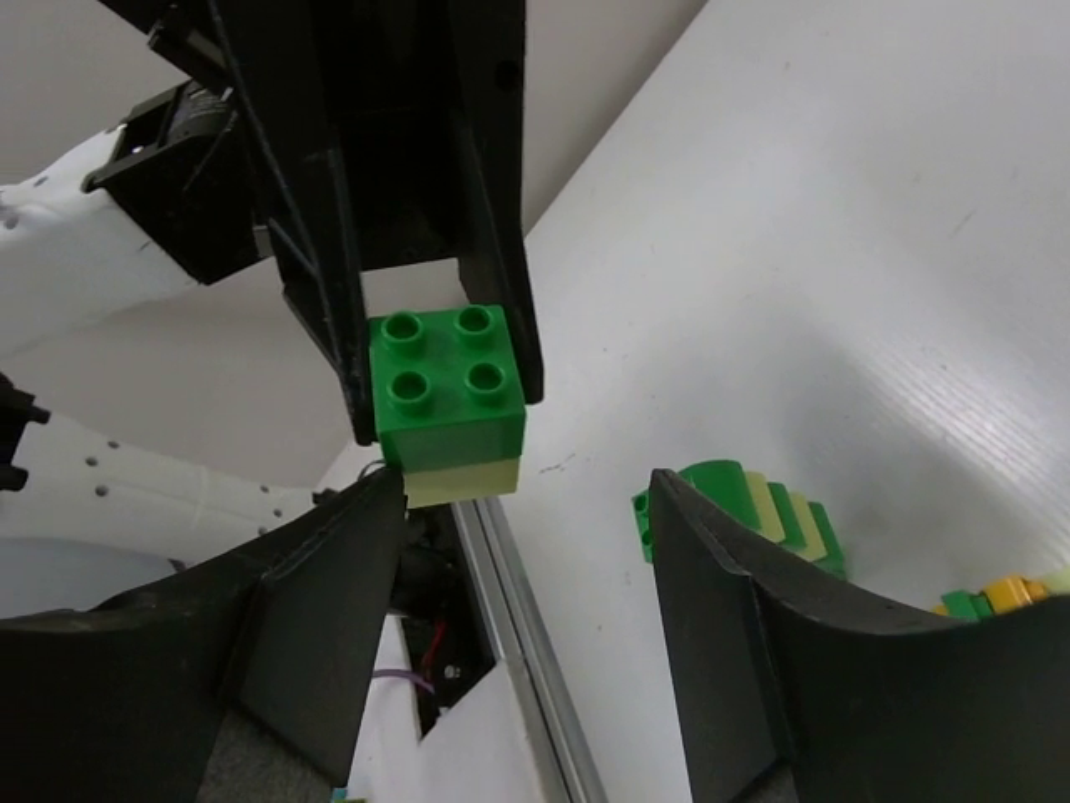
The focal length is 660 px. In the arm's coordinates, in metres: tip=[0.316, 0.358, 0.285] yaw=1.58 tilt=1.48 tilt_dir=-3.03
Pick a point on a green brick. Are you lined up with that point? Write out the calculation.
Green brick: pixel (447, 393)
Where the gripper would land if it went straight down: (523, 481)
Error right in the image ≈ 0.001 m
Error up in the image ≈ 0.012 m
Image right, in the arm's axes = (cos(yaw), sin(yaw)) = (cos(1.58), sin(1.58)) = (-0.009, 1.000)
Image up, in the arm's axes = (-sin(yaw), cos(yaw)) = (-1.000, -0.009)
Move = error right · image right + error up · image up = 0.001 · (-0.009, 1.000) + 0.012 · (-1.000, -0.009) = (-0.012, 0.001) m
New position = tip + move = (0.316, 0.358) + (-0.012, 0.001) = (0.304, 0.359) m
Length of the move = √((-0.012)² + 0.001²) = 0.012 m
Lined up (within 0.02 m)? 0.012 < 0.02, so yes
